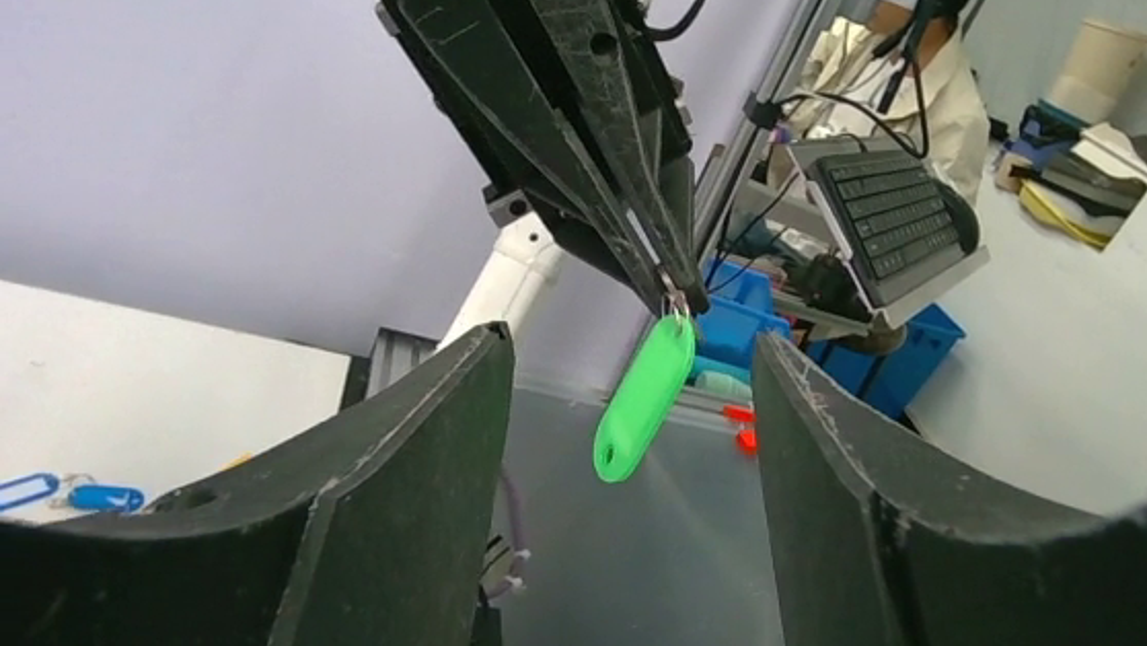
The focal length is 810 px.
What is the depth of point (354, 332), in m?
0.905
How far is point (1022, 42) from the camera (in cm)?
319.9
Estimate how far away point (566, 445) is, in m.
0.881
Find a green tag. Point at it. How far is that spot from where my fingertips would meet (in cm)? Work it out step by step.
Where the fingertips would meet: pixel (626, 343), depth ≈ 14.9 cm
Green tag: pixel (650, 385), depth ≈ 21.3 cm
Forward = object depth - fingertip depth = 21.3 - 14.9 = 6.4 cm
Right of the fingertips ≈ 0.4 cm
Down from the fingertips ≈ 1.8 cm
Total distance = sqrt(forward^2 + right^2 + down^2) = sqrt(6.4^2 + 0.4^2 + 1.8^2) = 6.7 cm
